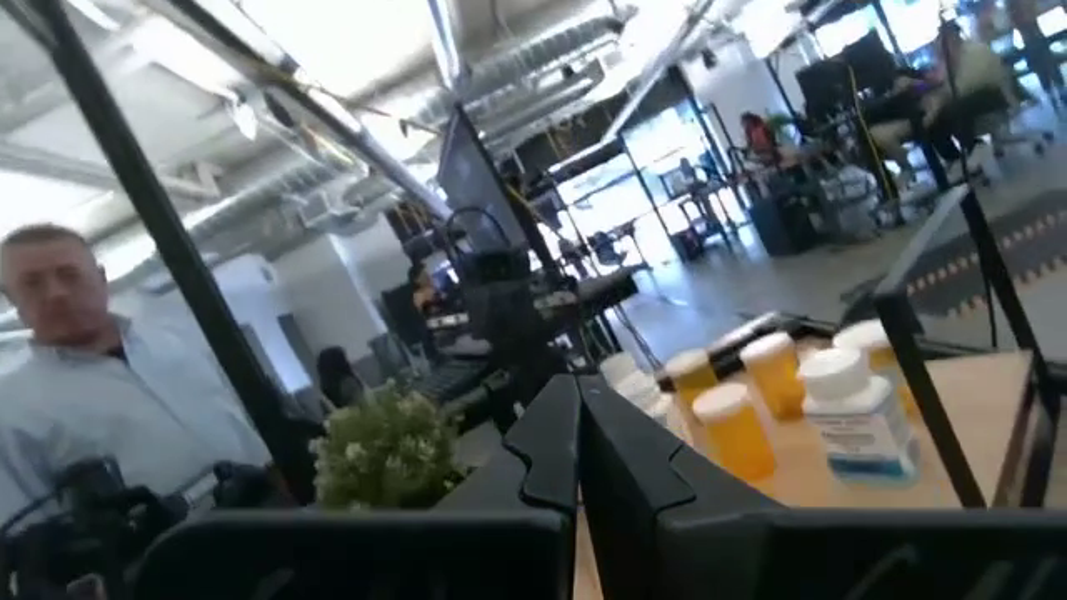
the white bottle @ (854, 410) camera distance ... 33.3 cm.
approx. length of the white bottle @ (854, 410) ... 8.8 cm.
the white cap @ (836, 372) → the white bottle @ (854, 410) length ... 2.6 cm.
